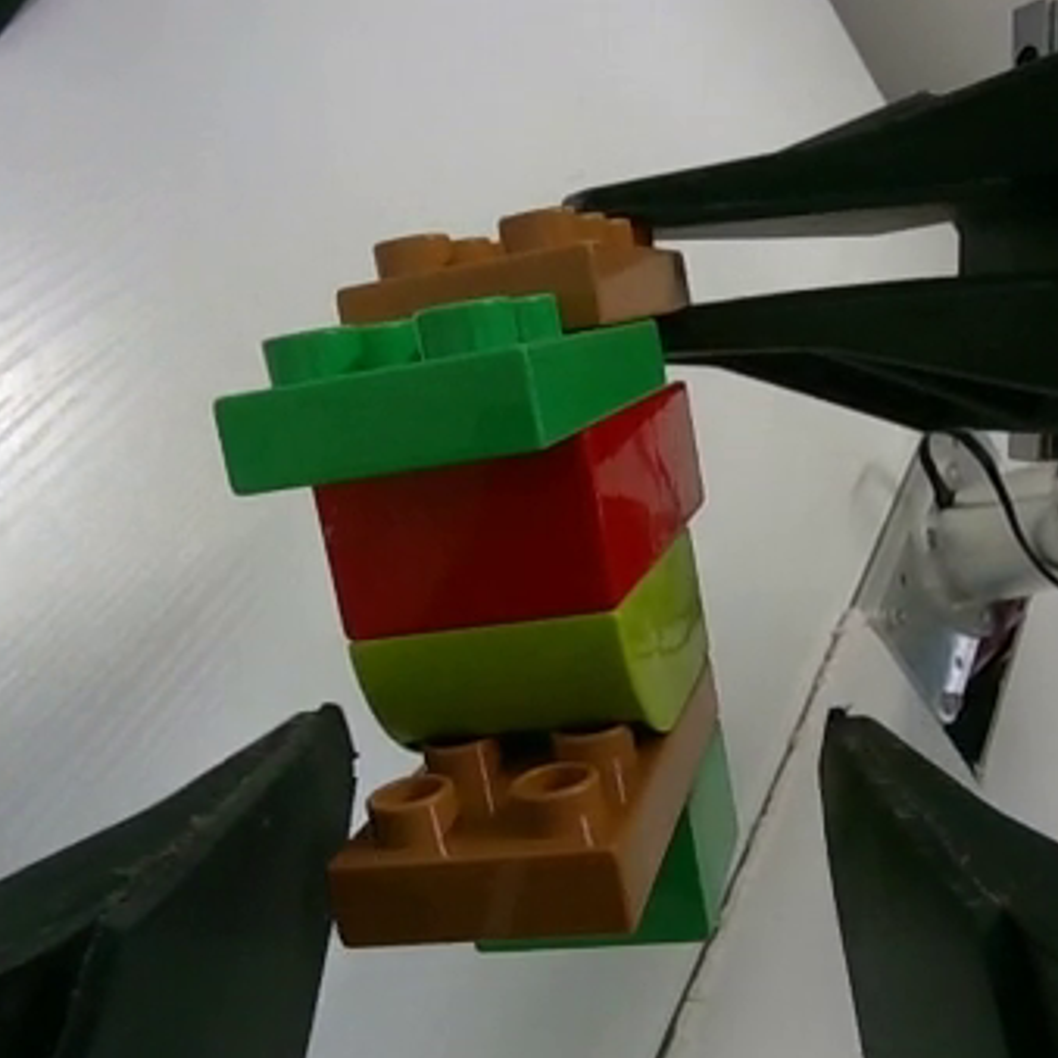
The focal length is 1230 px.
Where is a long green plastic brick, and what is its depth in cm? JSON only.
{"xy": [460, 385], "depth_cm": 11.3}
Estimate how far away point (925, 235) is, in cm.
74.8
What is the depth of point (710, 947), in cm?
46.7
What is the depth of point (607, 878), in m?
0.119
